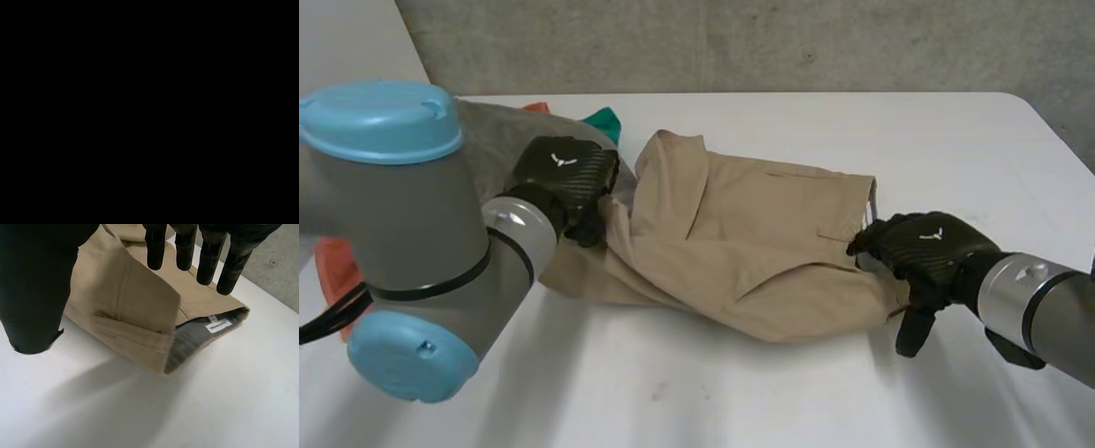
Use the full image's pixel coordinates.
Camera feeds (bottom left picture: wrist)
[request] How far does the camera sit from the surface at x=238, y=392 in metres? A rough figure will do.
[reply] 0.23 metres
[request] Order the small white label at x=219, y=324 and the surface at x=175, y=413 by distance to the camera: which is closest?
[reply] the surface at x=175, y=413
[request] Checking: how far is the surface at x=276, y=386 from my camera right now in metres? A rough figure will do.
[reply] 0.26 metres
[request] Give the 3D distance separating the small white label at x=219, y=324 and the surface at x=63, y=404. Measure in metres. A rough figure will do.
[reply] 0.26 metres
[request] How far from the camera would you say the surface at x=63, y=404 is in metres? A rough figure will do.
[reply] 0.16 metres
